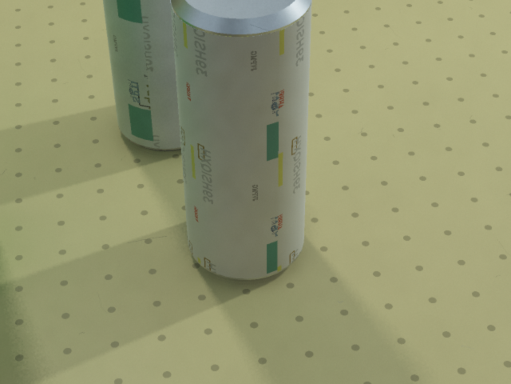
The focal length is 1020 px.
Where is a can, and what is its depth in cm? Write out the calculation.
Location: (243, 130)
Endpoints: (180, 140), (306, 140)
Apparent span = 306 - 180 = 126 px
True span ≈ 5.1 cm
Depth = focal length × true span / apparent span = 1020 × 5.1 / 126 = 41.3 cm
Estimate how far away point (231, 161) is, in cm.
40.4
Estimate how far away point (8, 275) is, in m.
0.457
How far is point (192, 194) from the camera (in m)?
0.430
